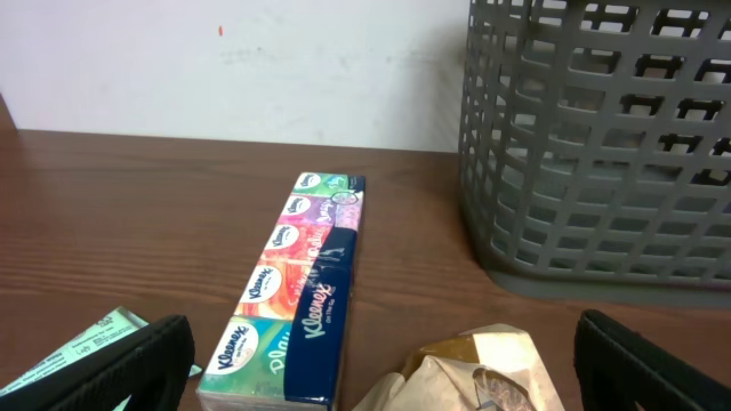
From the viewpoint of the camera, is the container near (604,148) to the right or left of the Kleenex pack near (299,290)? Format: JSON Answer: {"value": "right"}
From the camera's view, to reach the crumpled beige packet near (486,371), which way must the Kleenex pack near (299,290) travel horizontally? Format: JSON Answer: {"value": "right"}
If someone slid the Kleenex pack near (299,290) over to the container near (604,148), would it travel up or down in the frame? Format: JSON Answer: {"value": "up"}
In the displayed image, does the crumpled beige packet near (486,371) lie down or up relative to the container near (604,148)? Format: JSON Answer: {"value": "down"}
